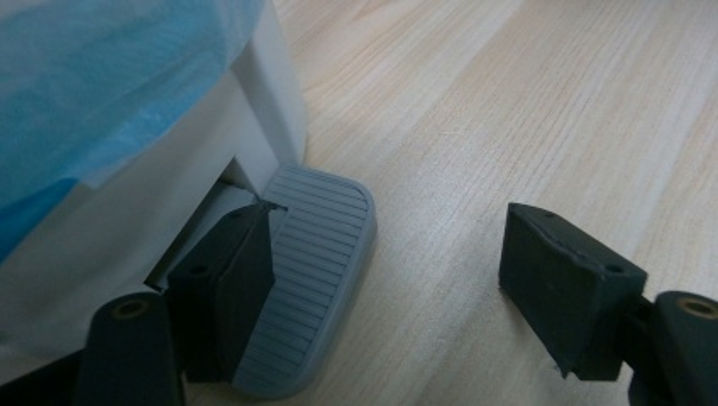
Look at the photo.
What's the distance from my viewpoint to the ribbed grey pedal at (317, 271)? Tell me briefly.
Estimated at 4.4 inches.

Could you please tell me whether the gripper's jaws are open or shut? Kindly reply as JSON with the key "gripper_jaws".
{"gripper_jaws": "open"}

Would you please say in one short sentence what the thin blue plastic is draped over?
The thin blue plastic is draped over the white container.

When you look at this picture and think about how far things are from the camera, which would you say is nearer, the surface at (468, 323) or the surface at (154, 246)? Answer in a sentence.
Pretty sure it's the surface at (154, 246).

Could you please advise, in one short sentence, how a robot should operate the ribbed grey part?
Please press down gently on its ribbed top with closed jaws, as it looks like a foot pedal, rather than trying to lift it.

